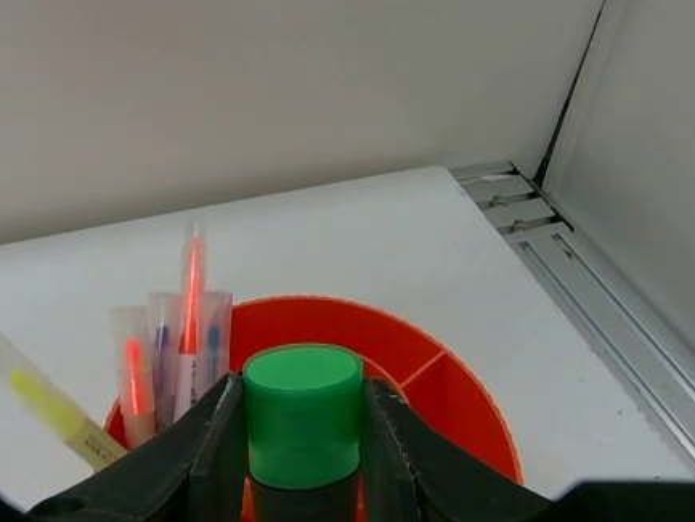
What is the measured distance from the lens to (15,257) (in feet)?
1.248

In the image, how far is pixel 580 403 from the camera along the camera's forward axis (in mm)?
361

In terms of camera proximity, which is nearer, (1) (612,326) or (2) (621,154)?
(1) (612,326)

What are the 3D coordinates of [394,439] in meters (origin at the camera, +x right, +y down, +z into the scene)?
(0.007, 0.028, 0.100)

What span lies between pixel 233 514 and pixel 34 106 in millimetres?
316

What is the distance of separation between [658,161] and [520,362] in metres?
0.195

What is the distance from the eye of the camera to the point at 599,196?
51.7cm

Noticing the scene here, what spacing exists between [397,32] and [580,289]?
0.700 ft

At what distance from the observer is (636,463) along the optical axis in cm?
33.9

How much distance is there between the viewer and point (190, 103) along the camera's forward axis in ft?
1.267

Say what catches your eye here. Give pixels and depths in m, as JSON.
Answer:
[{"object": "thin pens", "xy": [186, 341], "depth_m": 0.219}, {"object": "orange cup", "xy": [459, 402], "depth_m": 0.250}, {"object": "green-capped highlighter", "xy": [302, 402], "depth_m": 0.127}]

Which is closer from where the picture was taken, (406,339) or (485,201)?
(406,339)

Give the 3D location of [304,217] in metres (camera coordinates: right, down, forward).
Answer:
(-0.031, -0.030, 0.442)

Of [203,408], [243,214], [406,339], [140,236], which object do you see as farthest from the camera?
[243,214]

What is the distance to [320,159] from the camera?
463 mm

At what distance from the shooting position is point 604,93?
494 millimetres

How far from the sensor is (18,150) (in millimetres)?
358

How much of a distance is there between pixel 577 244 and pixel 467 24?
179 millimetres
